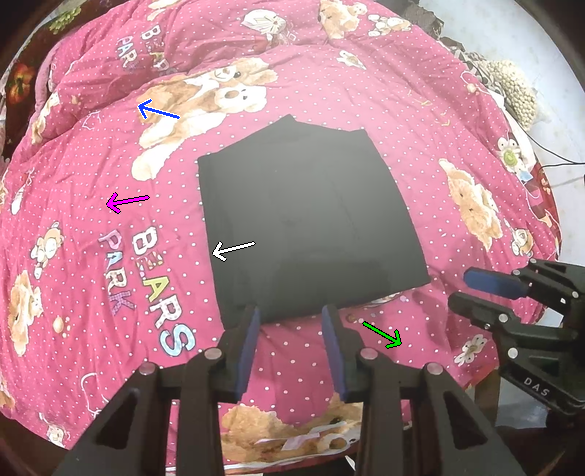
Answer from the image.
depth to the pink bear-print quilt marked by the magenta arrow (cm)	22.2
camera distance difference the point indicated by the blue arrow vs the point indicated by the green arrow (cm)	4.7
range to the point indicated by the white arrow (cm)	21.2
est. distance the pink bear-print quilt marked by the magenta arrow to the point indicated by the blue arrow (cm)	17.2
